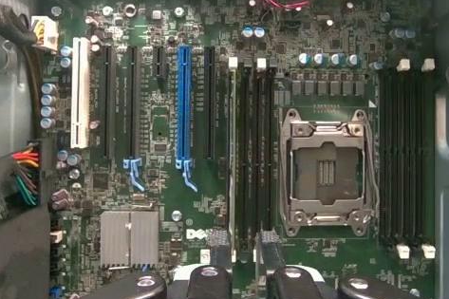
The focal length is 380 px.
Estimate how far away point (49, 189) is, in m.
0.287
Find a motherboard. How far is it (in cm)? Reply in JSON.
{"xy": [229, 113], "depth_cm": 30.4}
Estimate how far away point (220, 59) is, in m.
0.305
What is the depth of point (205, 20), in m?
0.306
